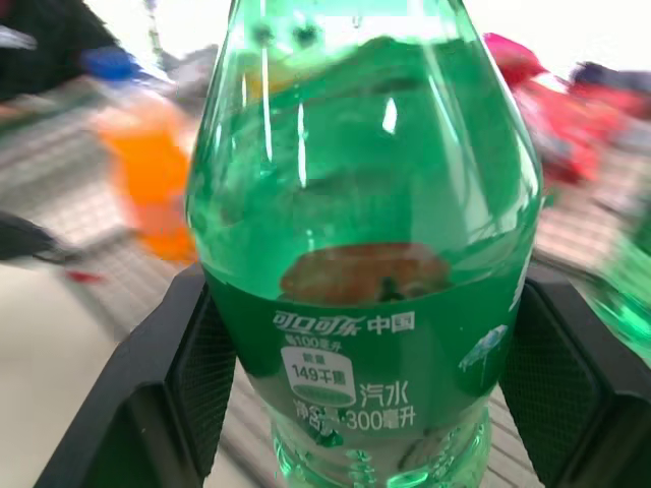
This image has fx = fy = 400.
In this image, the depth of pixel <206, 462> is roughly 0.07 m.
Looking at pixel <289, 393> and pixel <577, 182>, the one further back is pixel <577, 182>.
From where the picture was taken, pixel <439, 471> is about 0.08 m away.
